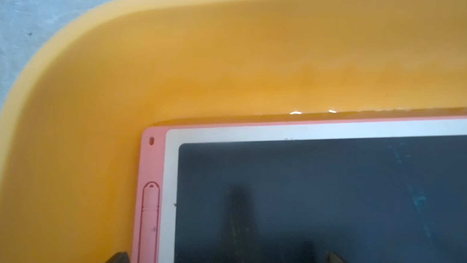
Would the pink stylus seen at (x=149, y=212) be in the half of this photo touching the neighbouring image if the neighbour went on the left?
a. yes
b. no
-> a. yes
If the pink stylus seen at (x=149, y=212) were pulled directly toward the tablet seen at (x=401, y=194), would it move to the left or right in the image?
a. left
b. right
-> b. right
